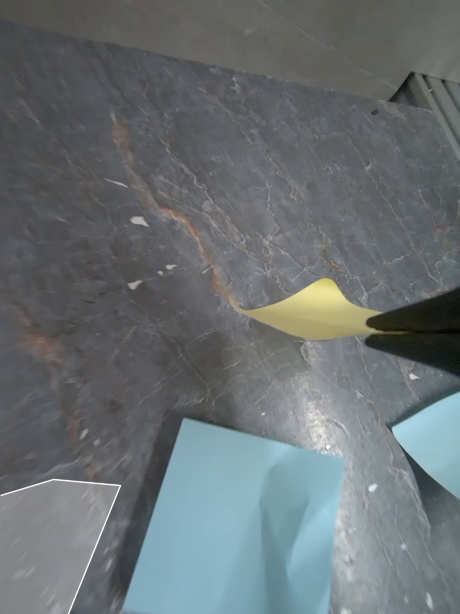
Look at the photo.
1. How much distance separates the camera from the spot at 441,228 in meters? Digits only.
0.258
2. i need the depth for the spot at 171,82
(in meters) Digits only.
0.249
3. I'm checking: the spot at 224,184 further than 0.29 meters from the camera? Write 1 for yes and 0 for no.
0
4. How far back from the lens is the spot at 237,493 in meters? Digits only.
0.121
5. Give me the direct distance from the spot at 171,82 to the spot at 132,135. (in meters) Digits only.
0.079
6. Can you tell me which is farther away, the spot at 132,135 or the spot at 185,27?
spot at 185,27
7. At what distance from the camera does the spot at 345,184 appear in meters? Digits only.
0.250
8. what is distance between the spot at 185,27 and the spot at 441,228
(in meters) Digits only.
0.316
